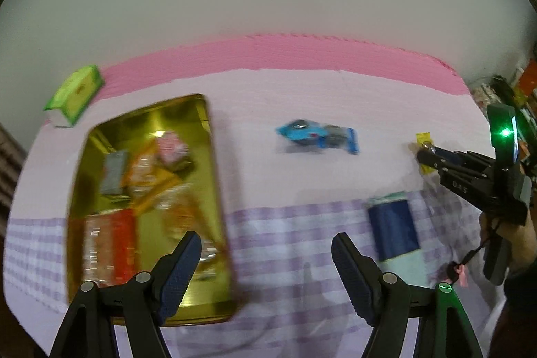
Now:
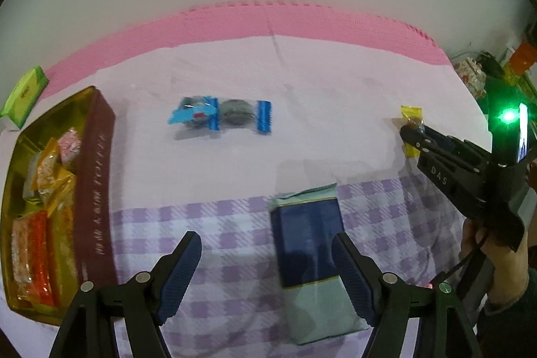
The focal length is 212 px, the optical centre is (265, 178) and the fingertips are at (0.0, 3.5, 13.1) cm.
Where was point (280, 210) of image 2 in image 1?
[376, 208]
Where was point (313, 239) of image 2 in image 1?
[398, 229]
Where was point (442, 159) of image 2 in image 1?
[457, 173]
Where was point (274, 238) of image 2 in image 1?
[373, 228]
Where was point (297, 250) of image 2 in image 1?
[389, 236]
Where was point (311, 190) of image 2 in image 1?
[393, 194]
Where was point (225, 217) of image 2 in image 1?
[338, 213]
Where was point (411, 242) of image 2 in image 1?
[436, 238]
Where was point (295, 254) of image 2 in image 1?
[389, 238]
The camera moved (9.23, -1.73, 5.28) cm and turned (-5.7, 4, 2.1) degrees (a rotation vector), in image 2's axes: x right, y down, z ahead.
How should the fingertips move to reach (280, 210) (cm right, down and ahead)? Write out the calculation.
Match in image 1: (376, 208)
Lens distortion: too large to triangulate
Depth by eye ≈ 15.1 cm
Right of the camera = (x - centre x) · depth / focal length = (280 - 265) · 15.1 / 212 = 1.1 cm
Down from the camera = (y - centre y) · depth / focal length = (210 - 178) · 15.1 / 212 = 2.3 cm
Offset = (right, down, depth) - fingertips = (1.1, 2.3, 15.1) - (0.0, 3.5, 13.1) = (1.1, -1.2, 2.0) cm
Between the fingers? no
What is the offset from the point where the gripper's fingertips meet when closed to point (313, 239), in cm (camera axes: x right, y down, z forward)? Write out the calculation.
Match in image 1: (398, 229)
Lens distortion: too large to triangulate
Depth by eye ≈ 14.3 cm
Right of the camera ≈ 3.4 cm
Down from the camera ≈ 4.4 cm
Offset = (right, down, depth) - fingertips = (3.4, 4.4, 14.3) - (0.0, 3.5, 13.1) = (3.4, 0.9, 1.2) cm
Between the fingers? maybe
